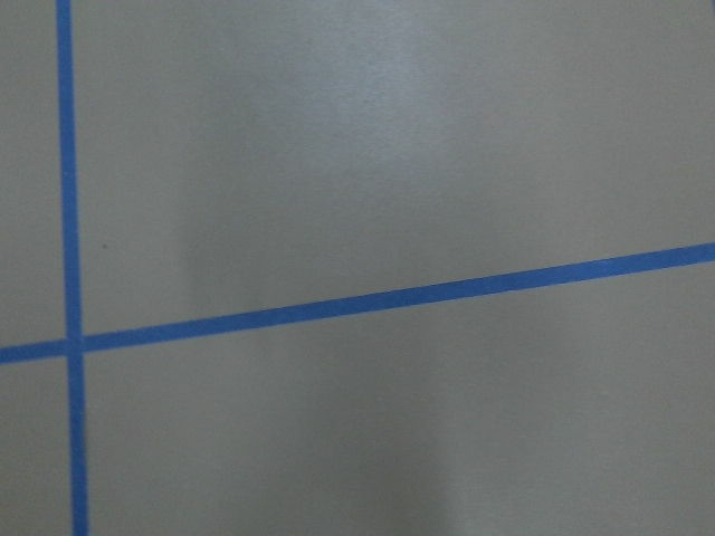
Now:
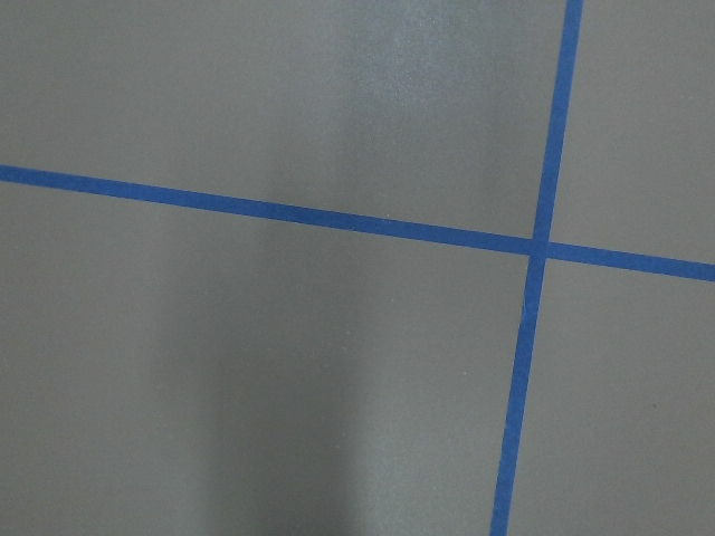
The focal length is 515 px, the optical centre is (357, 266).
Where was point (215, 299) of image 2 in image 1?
[445, 399]
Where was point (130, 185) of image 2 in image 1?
[319, 304]
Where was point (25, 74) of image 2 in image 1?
[179, 222]
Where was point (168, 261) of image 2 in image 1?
[382, 372]
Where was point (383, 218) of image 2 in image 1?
[595, 260]
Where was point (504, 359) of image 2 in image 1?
out of view
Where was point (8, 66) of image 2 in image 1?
[159, 219]
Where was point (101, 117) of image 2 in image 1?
[269, 243]
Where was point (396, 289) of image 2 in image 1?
[635, 331]
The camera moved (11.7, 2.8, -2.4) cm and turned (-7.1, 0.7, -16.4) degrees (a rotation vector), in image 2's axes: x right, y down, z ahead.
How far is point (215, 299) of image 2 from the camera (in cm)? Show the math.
In image 1: (445, 399)
Lens distortion: small
Corrected for the turn = (445, 399) rotated by (7.1, -0.7, 16.4) degrees = (405, 351)
Disparity in x = 405 − 215 = 190 px
Pixels from centre = 405 − 357 = 48 px
Depth = (focal length × move right − pixels from centre × move ahead) ÷ disparity = (515 × 11.7 − 48 × (-2.4)) ÷ 190 = (6025.5 − (-115.2)) ÷ 190 = 6140.7 ÷ 190 = 32.3 cm
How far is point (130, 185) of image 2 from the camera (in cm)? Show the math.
In image 1: (319, 304)
Lens distortion: small
Corrected for the turn = (319, 304) rotated by (7.1, -0.7, 16.4) degrees = (313, 228)
Disparity in x = 313 − 130 = 183 px
Pixels from centre = 313 − 357 = -44 px
Depth = (focal length × move right − pixels from centre × move ahead) ÷ disparity = (515 × 11.7 − (-44) × (-2.4)) ÷ 183 = (6025.5 − 105.6) ÷ 183 = 5919.9 ÷ 183 = 32.3 cm
